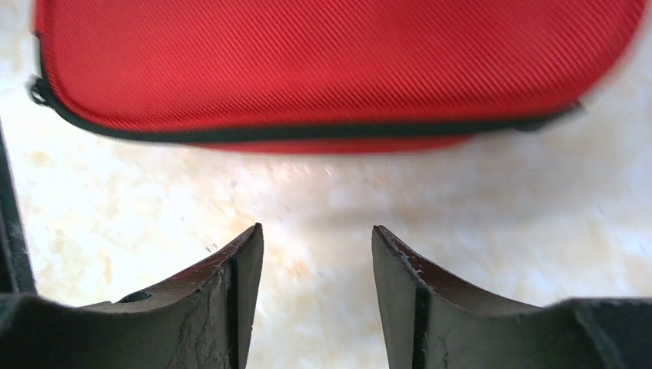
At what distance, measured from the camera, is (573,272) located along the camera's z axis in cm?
19.3

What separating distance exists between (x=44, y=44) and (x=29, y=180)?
167 millimetres

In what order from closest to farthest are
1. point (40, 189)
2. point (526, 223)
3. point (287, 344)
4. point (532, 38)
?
point (532, 38)
point (526, 223)
point (287, 344)
point (40, 189)

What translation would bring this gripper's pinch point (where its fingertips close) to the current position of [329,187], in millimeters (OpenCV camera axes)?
(6, -20, 66)

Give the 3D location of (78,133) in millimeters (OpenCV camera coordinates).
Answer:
(-185, -40, 244)

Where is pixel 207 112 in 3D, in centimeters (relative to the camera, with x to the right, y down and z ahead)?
(-4.5, -2.8, 12.5)

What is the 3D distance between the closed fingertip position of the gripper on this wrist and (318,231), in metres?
0.07

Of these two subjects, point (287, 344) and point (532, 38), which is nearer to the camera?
point (532, 38)

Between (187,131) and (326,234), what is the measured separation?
11.7cm

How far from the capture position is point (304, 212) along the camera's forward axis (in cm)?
21.9

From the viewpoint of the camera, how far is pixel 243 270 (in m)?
0.11

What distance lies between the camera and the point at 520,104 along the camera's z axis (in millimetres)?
104

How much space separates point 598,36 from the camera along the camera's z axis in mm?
100

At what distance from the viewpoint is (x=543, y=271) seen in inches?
7.71

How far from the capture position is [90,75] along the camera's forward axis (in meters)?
0.13

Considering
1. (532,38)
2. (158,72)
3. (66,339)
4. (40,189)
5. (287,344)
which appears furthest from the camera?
(40,189)

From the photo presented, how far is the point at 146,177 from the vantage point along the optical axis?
0.775 ft

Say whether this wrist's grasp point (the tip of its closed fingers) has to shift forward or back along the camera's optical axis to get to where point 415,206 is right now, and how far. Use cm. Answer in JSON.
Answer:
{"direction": "forward", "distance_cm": 5.8}

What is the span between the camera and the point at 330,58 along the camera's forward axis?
116 mm

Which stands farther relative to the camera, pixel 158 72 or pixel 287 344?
pixel 287 344

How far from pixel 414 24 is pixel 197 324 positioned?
109 mm

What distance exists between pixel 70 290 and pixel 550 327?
1.024ft

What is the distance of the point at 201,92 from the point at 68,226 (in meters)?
0.20

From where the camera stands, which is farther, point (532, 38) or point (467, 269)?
point (467, 269)

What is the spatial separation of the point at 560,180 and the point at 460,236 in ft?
0.21

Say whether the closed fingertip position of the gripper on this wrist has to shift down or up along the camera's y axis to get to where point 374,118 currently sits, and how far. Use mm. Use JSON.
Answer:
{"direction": "up", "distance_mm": 44}

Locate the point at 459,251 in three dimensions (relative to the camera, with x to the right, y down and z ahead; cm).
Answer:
(8.2, 4.0, 20.3)
